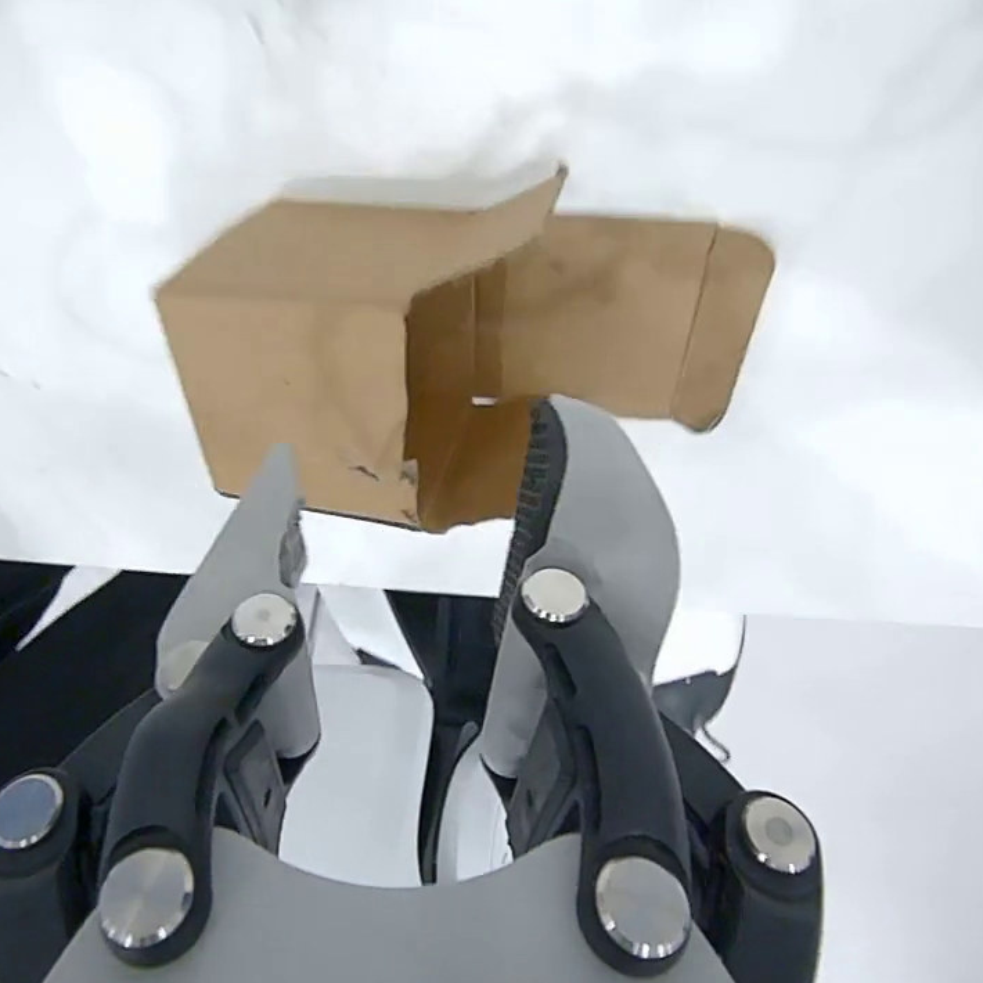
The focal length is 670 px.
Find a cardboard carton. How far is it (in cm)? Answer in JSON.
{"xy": [389, 341], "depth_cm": 18.2}
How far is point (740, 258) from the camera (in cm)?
21.3
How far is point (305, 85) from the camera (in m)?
0.221
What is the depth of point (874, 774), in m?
1.343
